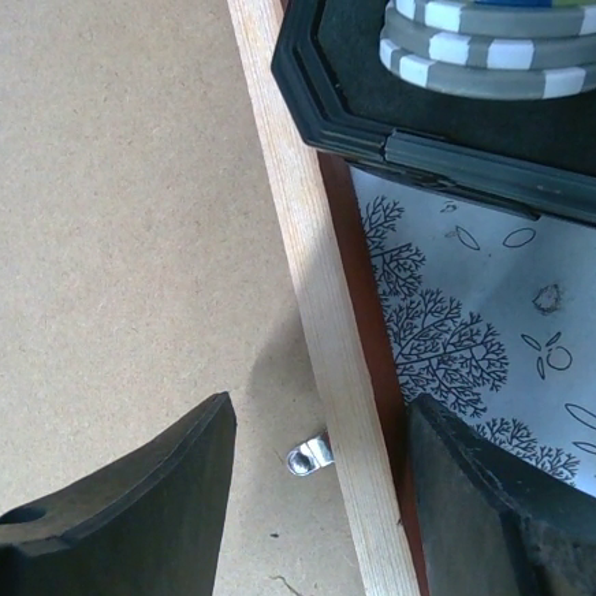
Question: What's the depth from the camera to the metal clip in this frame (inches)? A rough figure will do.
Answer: The depth is 6 in.

